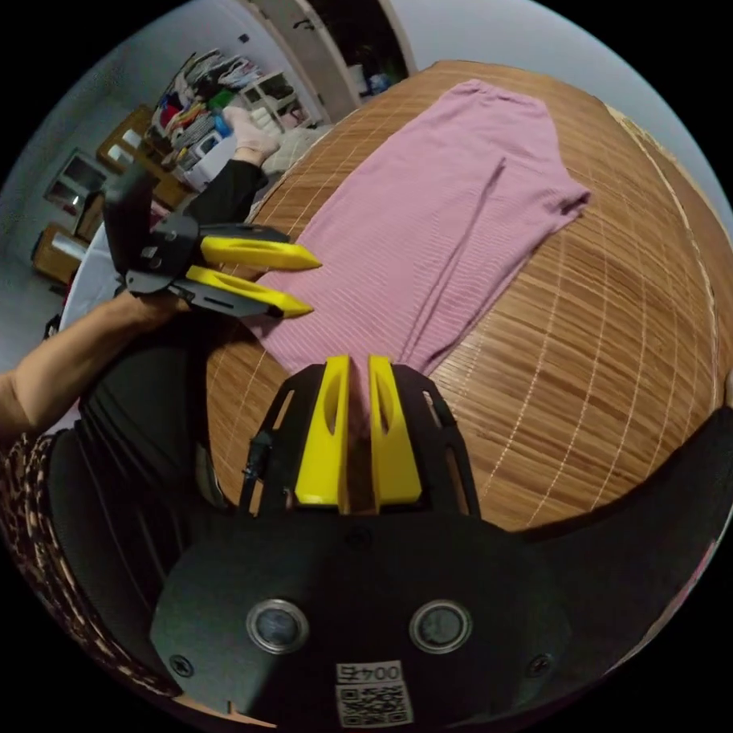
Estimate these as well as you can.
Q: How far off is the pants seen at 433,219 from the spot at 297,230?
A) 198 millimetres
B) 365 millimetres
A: A
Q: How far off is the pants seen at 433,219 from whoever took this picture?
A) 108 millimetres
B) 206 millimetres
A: B
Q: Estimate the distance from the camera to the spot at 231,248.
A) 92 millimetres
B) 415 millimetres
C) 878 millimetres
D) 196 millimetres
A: D
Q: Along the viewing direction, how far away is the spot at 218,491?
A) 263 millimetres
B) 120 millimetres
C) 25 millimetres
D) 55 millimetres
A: A
